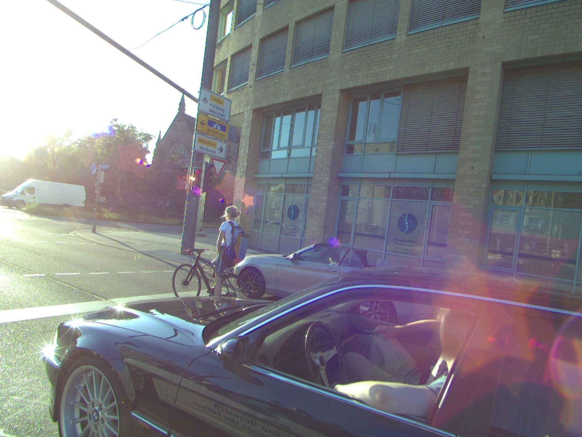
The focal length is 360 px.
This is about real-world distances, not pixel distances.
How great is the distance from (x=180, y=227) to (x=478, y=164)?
28863 millimetres

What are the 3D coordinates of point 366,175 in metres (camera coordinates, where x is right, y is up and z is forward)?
(2.88, 1.57, 13.88)

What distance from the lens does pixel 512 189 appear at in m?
11.3

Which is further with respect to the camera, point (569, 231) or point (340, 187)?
point (340, 187)

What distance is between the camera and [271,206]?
17.9 metres

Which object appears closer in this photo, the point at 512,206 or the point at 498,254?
the point at 498,254

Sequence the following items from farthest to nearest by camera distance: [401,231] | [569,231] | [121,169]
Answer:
[121,169], [401,231], [569,231]

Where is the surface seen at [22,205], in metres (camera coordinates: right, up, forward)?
(-23.93, 1.16, 30.84)

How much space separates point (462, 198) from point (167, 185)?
4987cm

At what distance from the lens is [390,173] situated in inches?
524

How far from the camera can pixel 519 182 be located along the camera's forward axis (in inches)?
442

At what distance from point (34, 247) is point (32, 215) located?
17152 mm

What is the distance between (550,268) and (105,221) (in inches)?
1148

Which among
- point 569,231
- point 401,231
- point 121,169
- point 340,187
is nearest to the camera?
point 569,231

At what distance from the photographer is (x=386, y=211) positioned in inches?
538

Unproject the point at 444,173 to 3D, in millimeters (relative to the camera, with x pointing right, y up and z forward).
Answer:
(5168, 1458, 12465)

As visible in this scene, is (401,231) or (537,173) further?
(401,231)

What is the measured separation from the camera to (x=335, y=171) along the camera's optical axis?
578 inches

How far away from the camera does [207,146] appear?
1337 cm

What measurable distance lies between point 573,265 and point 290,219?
1027 centimetres

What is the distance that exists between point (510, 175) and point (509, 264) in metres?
2.58

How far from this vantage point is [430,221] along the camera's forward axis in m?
12.6

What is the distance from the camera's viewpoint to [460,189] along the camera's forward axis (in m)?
11.4
